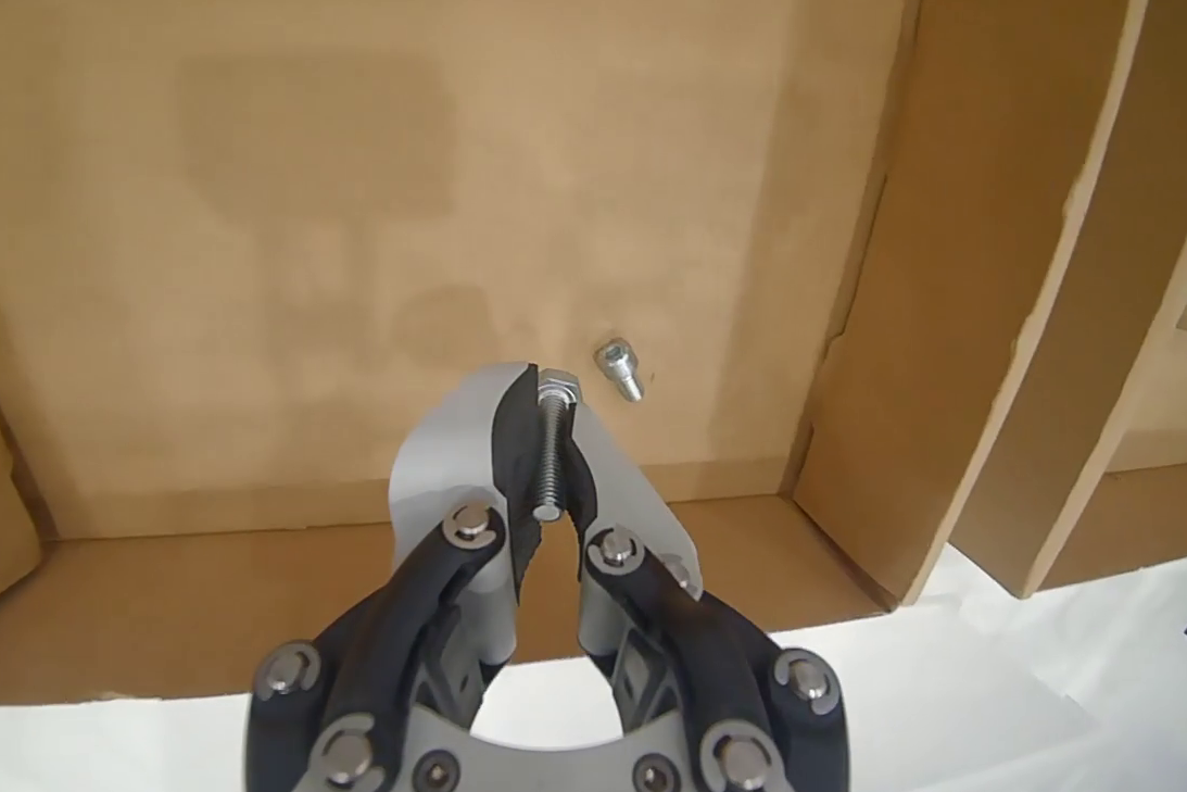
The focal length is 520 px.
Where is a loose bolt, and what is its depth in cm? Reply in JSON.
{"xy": [618, 371], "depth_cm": 17.6}
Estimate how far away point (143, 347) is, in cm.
15.4
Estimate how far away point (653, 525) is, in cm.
10.1
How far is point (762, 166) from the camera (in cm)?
16.3
